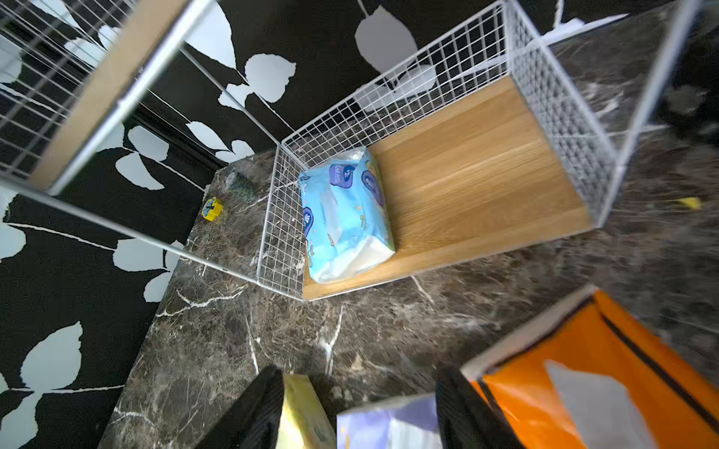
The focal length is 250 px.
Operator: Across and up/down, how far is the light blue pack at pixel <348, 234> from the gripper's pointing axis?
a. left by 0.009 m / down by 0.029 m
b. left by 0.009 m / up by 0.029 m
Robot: a.
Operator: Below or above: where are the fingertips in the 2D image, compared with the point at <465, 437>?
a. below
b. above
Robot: b.
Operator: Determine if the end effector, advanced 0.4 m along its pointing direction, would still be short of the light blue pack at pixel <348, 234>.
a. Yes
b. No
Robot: b.
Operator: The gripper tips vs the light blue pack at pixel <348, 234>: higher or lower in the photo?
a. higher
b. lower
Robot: b.
